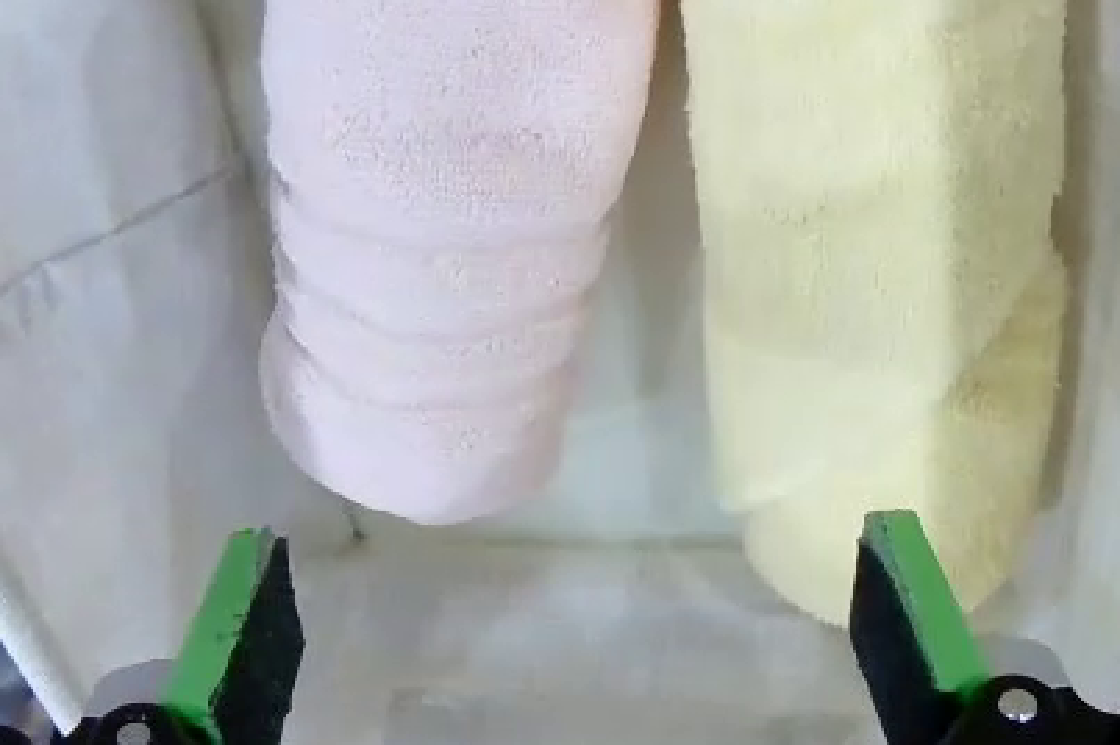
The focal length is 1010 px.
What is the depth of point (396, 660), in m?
0.27
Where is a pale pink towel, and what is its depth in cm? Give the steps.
Pixel: (465, 115)
Edge pixels: (262, 48), (651, 56)
Size in the image = sqrt((651 - 262)**2 + (56 - 48)**2) = 389 px
True size ~ 7.5 cm
Depth = focal length * true size / size in the image = 1010 * 7.5 / 389 = 19.5 cm
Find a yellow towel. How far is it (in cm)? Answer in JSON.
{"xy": [868, 115], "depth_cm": 16.5}
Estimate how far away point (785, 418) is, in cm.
19.8
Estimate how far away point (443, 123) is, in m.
0.18
